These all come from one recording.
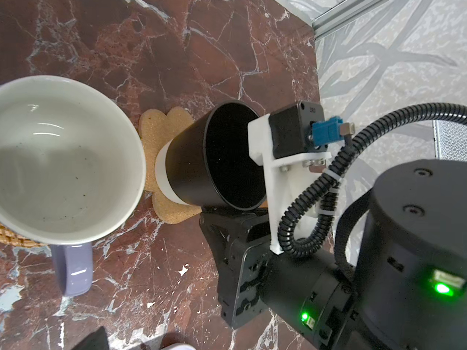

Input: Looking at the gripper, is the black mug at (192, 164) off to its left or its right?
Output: Confirmed: left.
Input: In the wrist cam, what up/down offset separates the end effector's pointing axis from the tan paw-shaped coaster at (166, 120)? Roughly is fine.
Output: Estimate: 4 cm up.
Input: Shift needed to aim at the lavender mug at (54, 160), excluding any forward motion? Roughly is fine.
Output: The move is 14 cm left and 3 cm up.
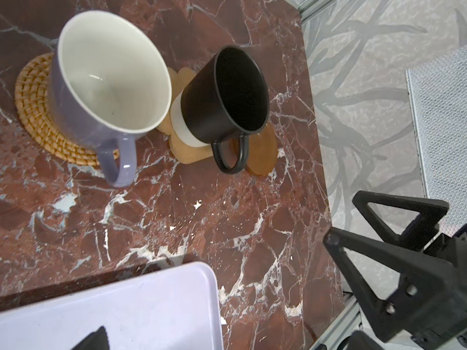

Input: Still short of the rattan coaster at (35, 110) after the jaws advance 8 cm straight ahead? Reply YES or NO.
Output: YES
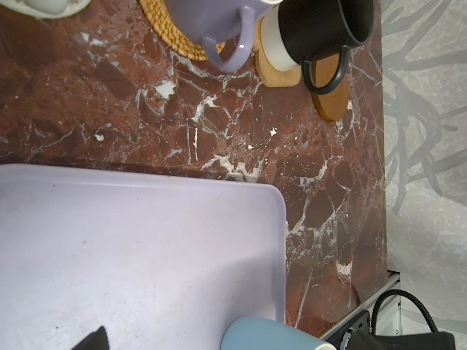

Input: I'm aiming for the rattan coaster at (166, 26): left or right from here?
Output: The rattan coaster at (166, 26)? left.
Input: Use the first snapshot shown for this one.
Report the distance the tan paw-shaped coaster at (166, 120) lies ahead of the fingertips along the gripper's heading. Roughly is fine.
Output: The tan paw-shaped coaster at (166, 120) is 23 cm ahead.
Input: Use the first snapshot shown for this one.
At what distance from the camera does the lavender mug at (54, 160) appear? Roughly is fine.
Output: It's 21 cm away.
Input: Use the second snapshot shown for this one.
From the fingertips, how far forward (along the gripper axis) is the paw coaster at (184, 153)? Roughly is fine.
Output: Around 27 cm forward.
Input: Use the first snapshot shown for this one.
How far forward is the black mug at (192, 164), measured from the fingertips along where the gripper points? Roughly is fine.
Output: 14 cm or so.
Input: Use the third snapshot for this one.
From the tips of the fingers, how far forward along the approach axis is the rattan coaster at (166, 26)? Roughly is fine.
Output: Looks like 22 cm.
